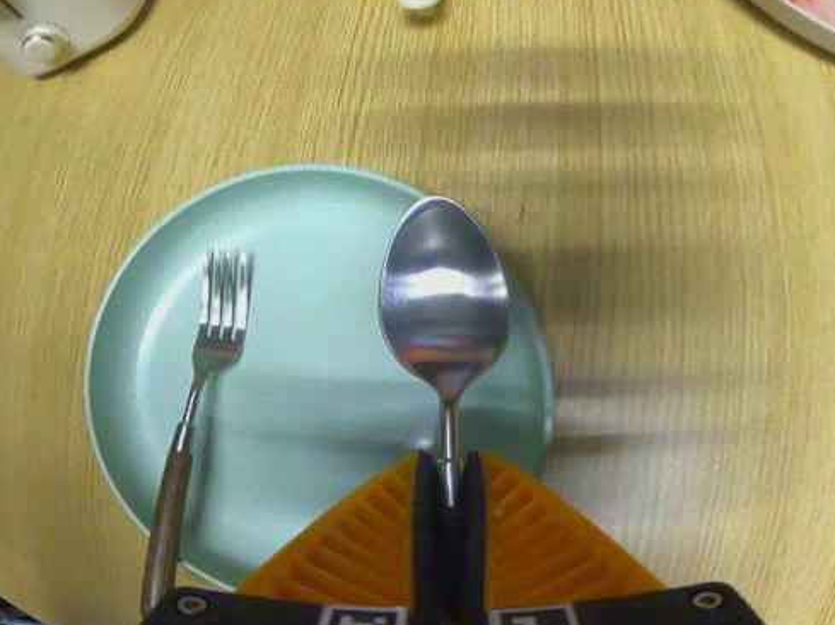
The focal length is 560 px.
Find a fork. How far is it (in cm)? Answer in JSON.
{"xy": [227, 265], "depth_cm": 24.4}
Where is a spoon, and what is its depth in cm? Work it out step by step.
Pixel: (441, 291)
Opposite edges: (406, 364), (507, 328)
Apparent span = √((507 - 406)² + (364 - 328)²) = 107 px
Actual span ≈ 3.3 cm
Distance = focal length × actual span / apparent span = 560 × 3.3 / 107 = 17.3 cm
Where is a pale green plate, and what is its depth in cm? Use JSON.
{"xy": [320, 410], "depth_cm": 22.0}
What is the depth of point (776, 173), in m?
0.23
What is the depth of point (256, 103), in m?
0.29
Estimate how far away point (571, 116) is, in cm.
26.0
